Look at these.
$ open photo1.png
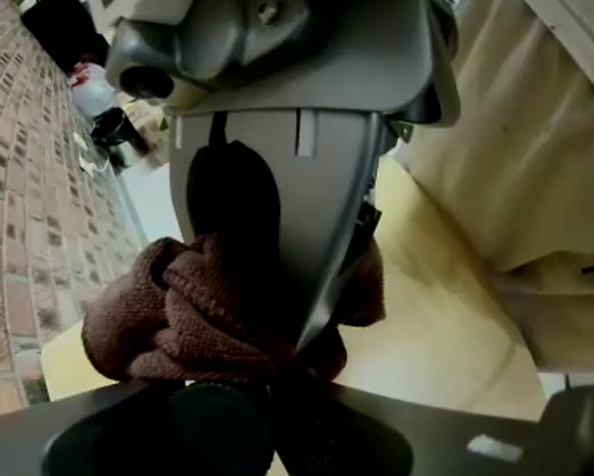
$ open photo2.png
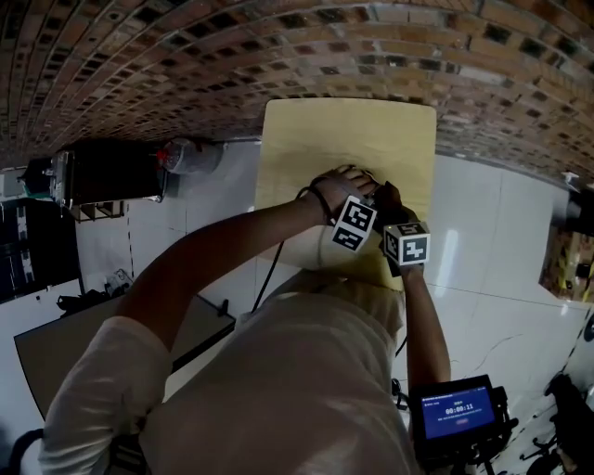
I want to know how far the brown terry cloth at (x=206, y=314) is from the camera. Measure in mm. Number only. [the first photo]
81
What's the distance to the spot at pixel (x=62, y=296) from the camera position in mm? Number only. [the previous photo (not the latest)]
330
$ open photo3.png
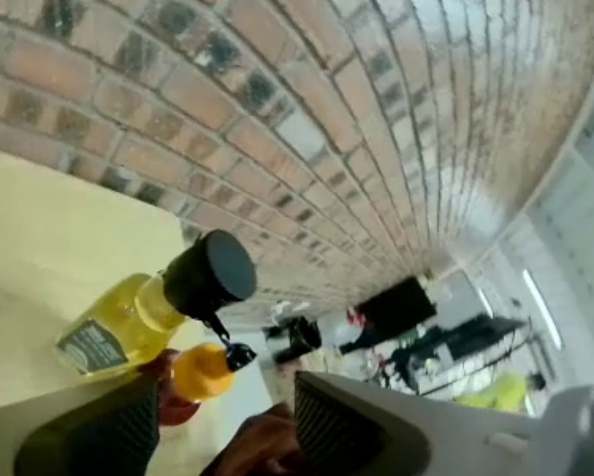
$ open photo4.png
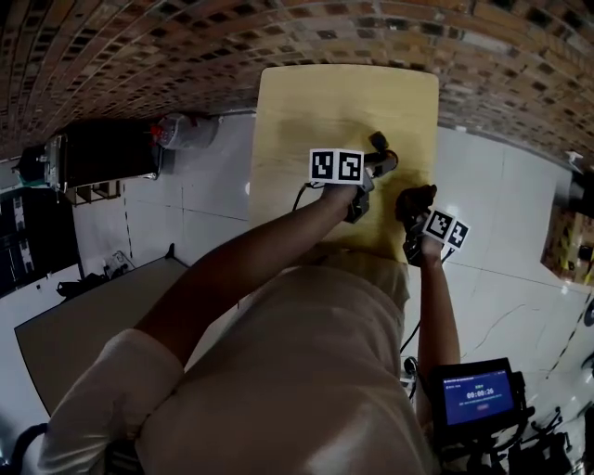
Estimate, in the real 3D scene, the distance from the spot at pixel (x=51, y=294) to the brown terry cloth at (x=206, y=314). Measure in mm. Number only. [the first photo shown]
499
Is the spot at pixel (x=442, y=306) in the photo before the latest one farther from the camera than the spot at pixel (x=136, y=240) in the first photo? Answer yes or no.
yes
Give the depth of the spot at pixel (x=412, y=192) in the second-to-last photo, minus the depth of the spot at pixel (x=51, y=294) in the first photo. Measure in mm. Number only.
512
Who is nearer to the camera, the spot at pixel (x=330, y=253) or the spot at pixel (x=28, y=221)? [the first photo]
spot at pixel (x=330, y=253)
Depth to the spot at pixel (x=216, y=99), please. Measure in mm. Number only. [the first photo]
87
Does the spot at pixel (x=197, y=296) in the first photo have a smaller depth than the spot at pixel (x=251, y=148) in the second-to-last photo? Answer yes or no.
yes
